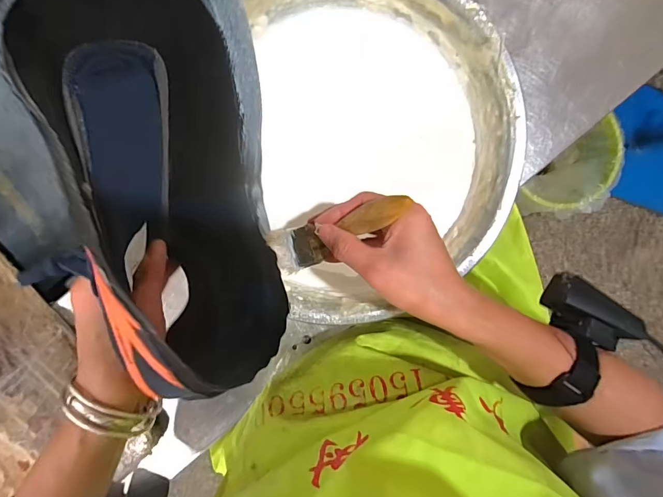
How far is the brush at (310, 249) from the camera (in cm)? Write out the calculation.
Edge pixels: (272, 249), (413, 201)
Real size parallel to the image plane ≈ 11.7 cm
Size in pixels = √((413 - 272)² + (249 - 201)²) = 149 px
Focal length ≈ 390 px
Distance = focal length × real size / size in pixels = 390 × 11.7 / 149 = 30.6 cm
